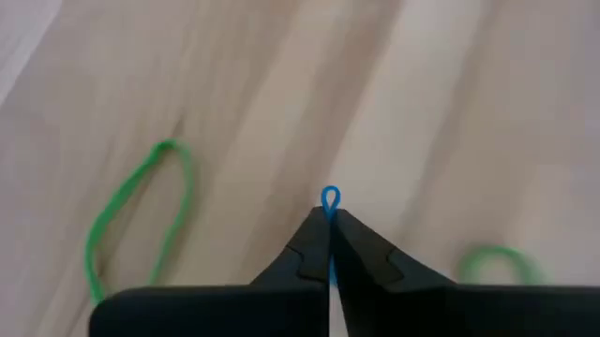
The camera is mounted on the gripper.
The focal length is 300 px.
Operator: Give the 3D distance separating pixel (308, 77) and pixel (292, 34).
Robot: Around 2.1 centimetres, point to point.
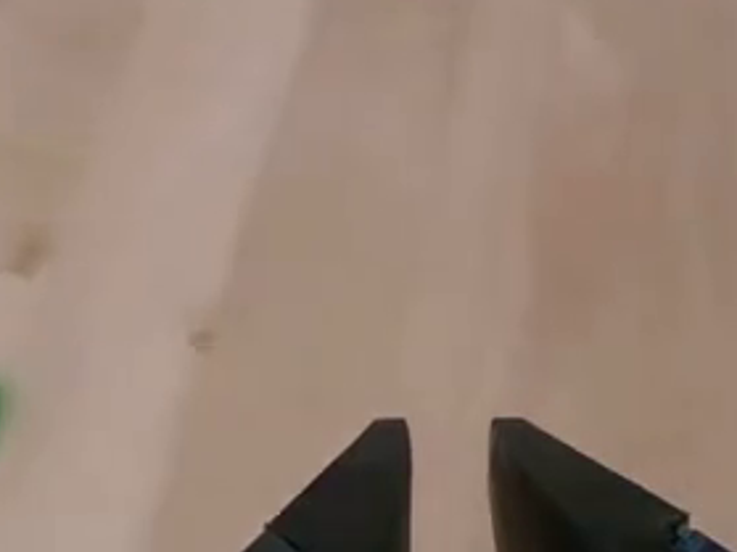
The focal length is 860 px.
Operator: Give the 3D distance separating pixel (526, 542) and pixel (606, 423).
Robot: Around 12.5 centimetres, point to point.
